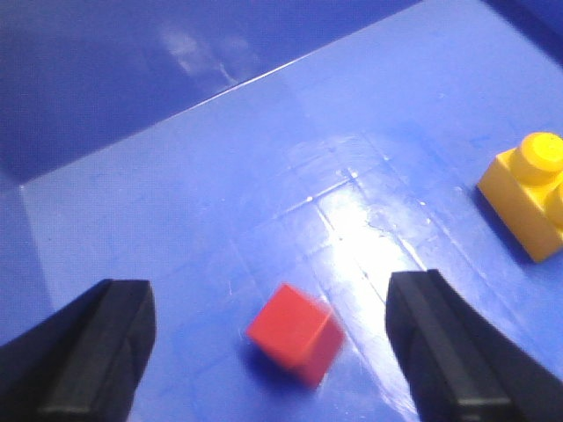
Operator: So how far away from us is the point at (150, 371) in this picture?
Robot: It's about 26.0 cm away.
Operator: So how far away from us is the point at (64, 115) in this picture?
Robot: It's about 30.1 cm away.
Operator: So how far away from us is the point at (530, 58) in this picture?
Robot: It's about 35.1 cm away.
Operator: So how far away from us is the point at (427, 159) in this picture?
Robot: It's about 31.5 cm away.
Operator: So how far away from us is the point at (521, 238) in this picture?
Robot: It's about 27.6 cm away.
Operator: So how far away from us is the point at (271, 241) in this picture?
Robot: It's about 29.5 cm away.
